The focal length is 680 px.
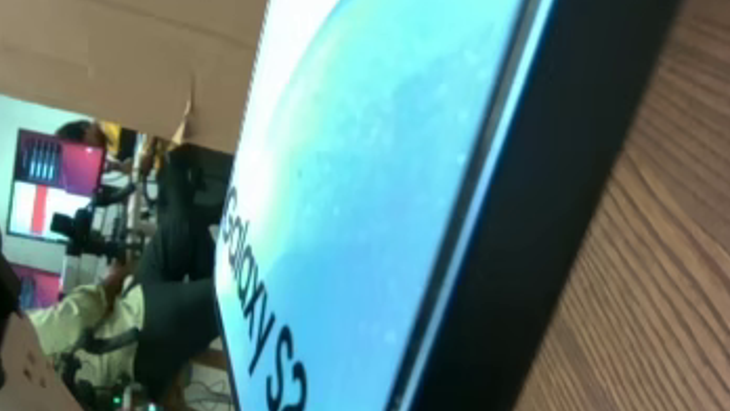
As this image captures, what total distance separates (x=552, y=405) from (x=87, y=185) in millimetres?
2770

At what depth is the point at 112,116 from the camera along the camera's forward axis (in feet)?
2.75

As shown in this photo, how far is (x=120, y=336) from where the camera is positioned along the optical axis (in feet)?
5.87

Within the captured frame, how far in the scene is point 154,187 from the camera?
354.9 cm

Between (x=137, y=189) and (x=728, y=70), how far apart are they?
297.0 centimetres

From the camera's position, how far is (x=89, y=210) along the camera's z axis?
2.60m

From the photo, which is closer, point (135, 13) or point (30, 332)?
point (30, 332)

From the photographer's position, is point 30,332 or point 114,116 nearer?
point 30,332

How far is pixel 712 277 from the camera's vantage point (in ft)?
0.84

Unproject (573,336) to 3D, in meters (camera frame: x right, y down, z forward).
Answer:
(0.091, 0.058, 0.310)

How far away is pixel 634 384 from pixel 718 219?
0.07 m

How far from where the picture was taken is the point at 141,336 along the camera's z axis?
1.79 m

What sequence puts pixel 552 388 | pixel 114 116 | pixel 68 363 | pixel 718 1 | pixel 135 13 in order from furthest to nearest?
1. pixel 68 363
2. pixel 114 116
3. pixel 135 13
4. pixel 552 388
5. pixel 718 1

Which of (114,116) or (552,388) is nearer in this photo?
(552,388)

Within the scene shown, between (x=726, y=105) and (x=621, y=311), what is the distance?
0.09 m

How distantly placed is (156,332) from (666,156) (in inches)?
67.41

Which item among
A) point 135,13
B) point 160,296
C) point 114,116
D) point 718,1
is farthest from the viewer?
point 160,296

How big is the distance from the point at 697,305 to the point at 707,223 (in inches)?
1.19

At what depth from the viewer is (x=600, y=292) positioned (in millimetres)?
302

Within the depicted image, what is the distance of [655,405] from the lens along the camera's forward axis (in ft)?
0.86

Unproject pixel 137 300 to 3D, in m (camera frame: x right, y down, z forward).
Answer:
(-0.678, 0.283, 1.946)

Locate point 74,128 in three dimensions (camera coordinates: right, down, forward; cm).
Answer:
(-145.9, -38.6, 330.0)

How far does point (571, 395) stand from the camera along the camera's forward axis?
0.989 ft
